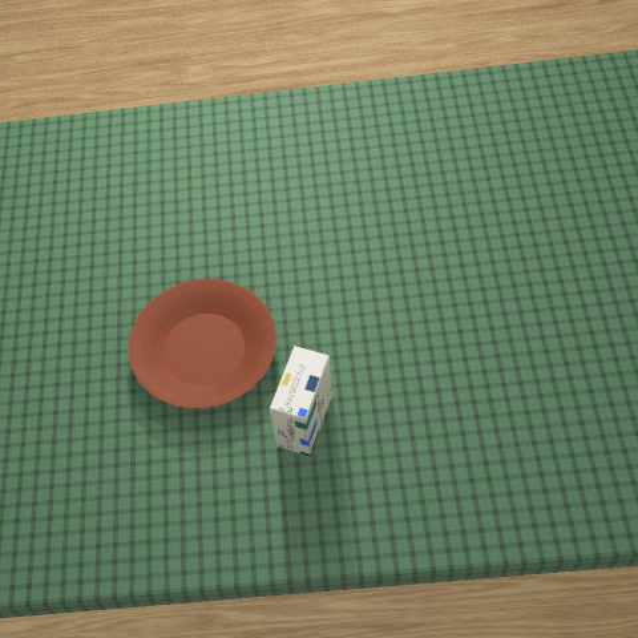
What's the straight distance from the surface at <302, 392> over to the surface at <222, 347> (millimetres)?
147 mm
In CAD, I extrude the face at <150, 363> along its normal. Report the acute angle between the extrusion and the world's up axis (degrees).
27 deg
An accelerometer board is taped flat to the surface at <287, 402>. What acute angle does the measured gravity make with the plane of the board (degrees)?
90 deg
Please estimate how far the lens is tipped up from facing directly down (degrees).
31 deg
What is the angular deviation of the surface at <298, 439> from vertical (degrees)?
0 deg
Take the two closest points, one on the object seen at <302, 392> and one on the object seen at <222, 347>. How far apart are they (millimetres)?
31 mm
